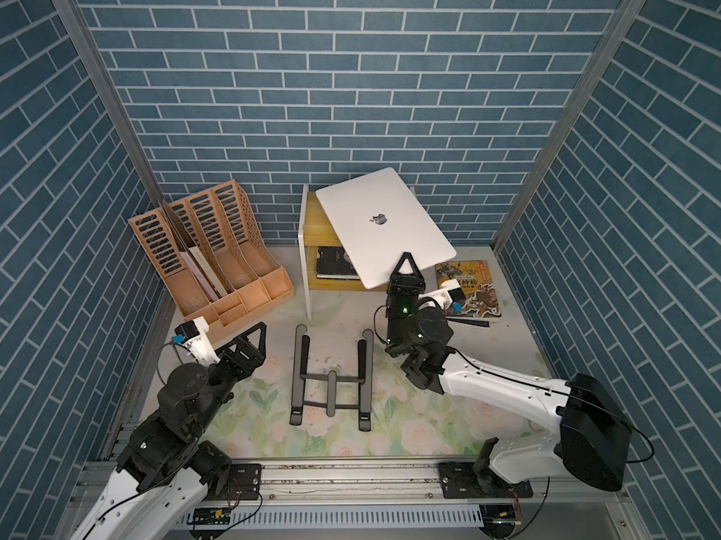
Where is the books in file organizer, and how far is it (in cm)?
(212, 290), 93.8 cm
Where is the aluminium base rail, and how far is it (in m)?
(383, 488), 0.746 m
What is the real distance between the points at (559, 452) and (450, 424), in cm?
37.7
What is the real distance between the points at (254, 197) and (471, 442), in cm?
94.1
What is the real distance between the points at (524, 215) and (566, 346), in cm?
44.5
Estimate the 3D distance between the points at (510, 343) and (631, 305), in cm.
31.9
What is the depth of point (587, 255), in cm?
84.4
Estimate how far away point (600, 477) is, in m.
0.434
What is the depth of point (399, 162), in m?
1.010
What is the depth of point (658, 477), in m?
0.667
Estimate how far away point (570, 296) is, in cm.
89.9
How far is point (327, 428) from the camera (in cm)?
83.1
